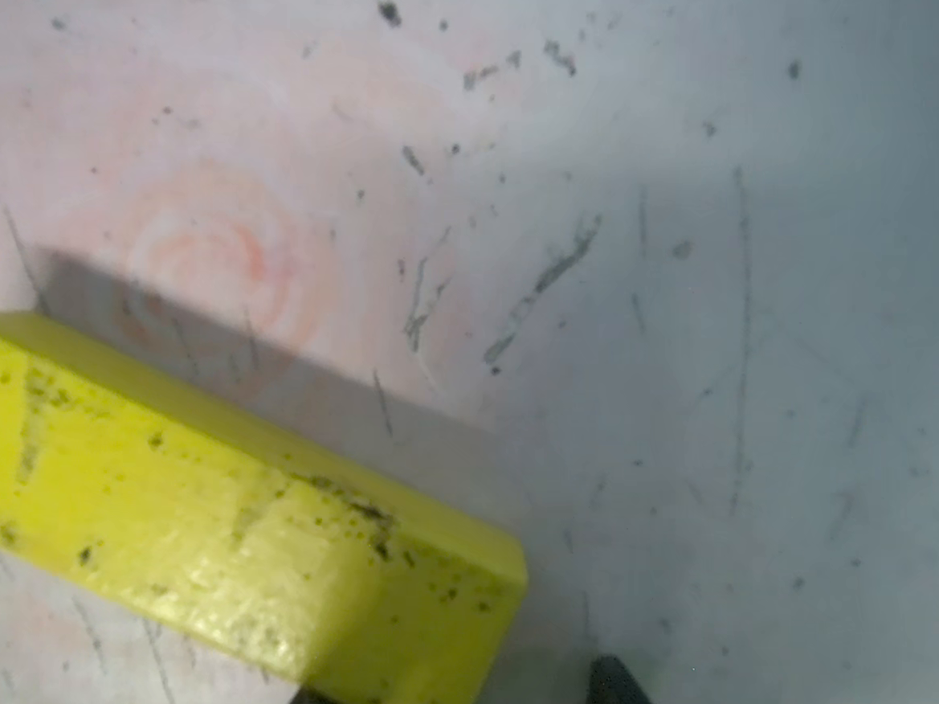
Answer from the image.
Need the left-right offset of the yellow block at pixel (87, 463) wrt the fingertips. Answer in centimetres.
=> 5.2 cm to the left.
